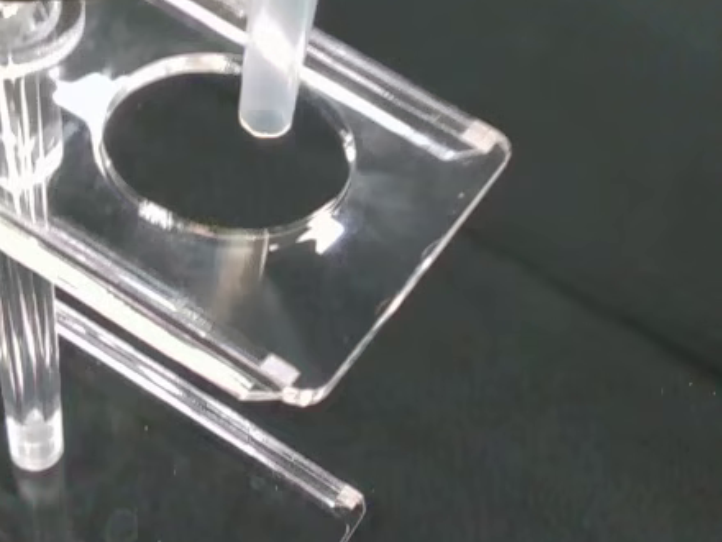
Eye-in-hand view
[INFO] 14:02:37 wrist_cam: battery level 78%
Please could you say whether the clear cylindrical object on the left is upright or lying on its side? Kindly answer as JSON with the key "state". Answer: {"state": "upright"}
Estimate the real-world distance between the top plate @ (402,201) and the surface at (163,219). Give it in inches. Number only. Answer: 1.7
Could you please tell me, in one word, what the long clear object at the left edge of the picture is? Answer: Tube
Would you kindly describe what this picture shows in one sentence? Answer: A clear plastic rack with a large round hole stands against a dark background, with a clear tube at the left and a frosted, translucent cylinder reaching down over the hole from the top.
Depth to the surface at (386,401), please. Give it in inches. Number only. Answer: 14.8
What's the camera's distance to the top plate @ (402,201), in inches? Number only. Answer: 7.2
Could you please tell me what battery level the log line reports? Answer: 78%
